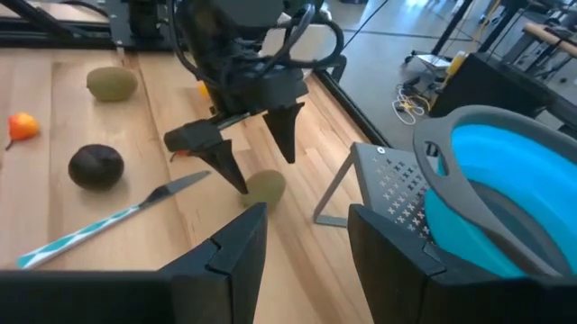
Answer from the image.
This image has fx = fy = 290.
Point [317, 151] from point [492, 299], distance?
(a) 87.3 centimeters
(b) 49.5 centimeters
(b) 49.5 centimeters
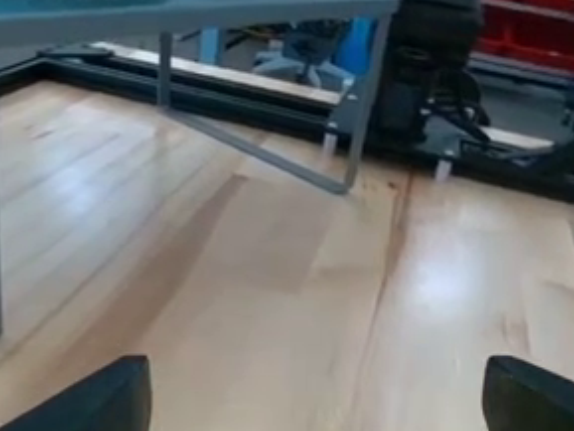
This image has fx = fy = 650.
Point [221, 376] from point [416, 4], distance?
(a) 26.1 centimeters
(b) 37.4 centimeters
(b) 37.4 centimeters
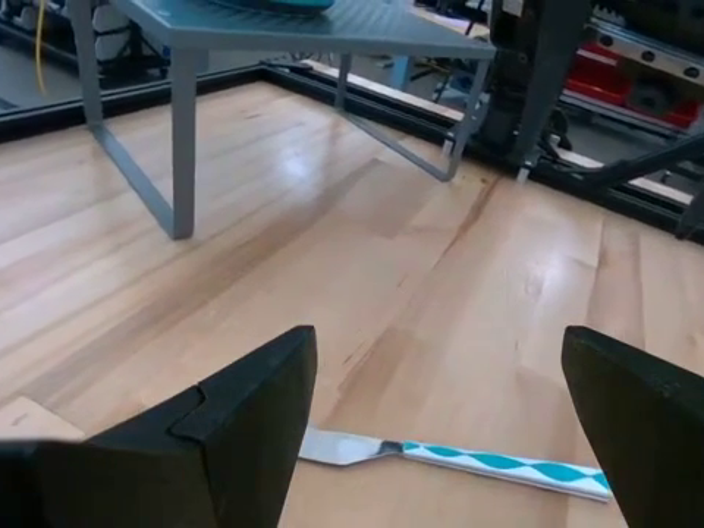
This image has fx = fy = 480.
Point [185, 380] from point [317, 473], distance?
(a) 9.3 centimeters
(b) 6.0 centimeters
(a) 9.3 centimeters
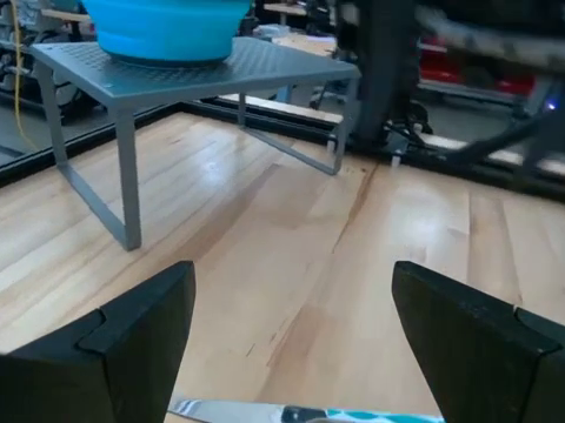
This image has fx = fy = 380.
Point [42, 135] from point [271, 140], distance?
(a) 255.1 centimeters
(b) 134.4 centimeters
(a) 255.1 centimeters
